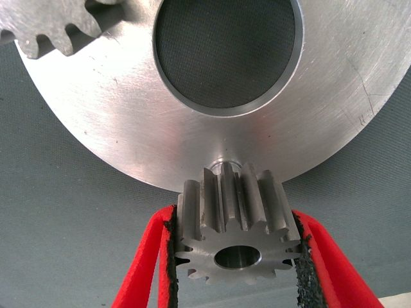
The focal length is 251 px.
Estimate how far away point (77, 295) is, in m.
0.181
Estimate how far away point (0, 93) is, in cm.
9.2
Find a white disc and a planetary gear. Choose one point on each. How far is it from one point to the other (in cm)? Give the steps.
White disc: pixel (97, 122), depth: about 9.4 cm
Planetary gear: pixel (237, 241), depth: about 7.5 cm
Gap in the image plane: about 6.4 cm
Depth gap = 9.4 - 7.5 = 1.9 cm
Straight-line distance = sqrt(gap in the image plane^2 + depth gap^2) = sqrt(6.4^2 + 1.9^2) = 6.7 cm
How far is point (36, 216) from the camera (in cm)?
13.1
